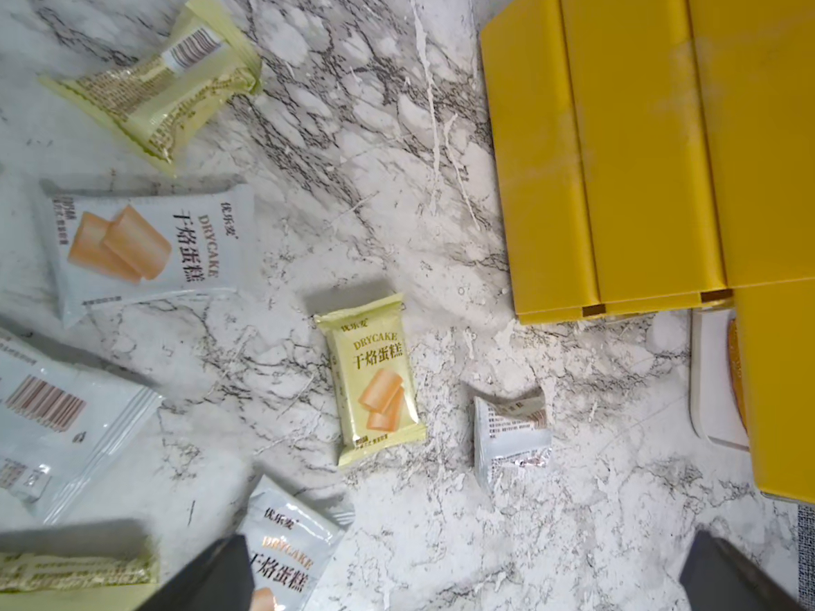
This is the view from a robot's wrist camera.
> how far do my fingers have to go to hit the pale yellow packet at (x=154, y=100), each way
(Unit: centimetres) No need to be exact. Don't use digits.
Left by thirteen centimetres, then up by seven centimetres, then forward by fourteen centimetres.
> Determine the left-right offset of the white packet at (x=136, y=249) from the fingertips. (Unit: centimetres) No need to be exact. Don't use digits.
Left by thirteen centimetres.
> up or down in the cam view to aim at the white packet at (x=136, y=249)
Up.
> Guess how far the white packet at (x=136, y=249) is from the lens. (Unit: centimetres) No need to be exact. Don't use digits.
Nineteen centimetres.
